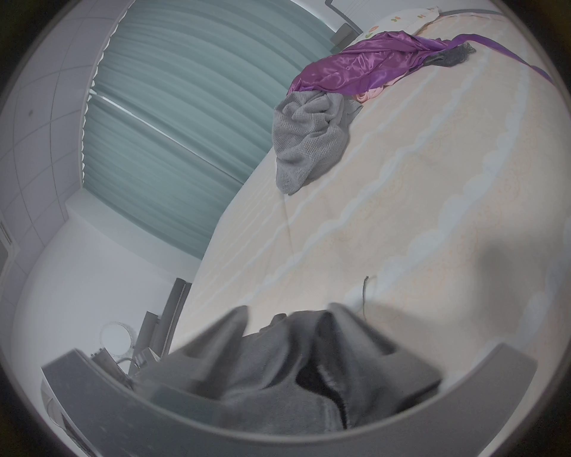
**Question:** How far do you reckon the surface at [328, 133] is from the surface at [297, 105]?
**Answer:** 0.088 m

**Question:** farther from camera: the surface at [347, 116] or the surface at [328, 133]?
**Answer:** The surface at [347, 116]

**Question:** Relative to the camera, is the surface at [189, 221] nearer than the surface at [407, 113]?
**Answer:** No

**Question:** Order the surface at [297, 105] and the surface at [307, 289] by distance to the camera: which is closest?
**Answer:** The surface at [307, 289]

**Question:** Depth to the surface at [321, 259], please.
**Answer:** 0.146 m

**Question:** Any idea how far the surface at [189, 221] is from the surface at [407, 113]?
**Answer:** 2.312 m

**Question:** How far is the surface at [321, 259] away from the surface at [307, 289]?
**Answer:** 0.031 m

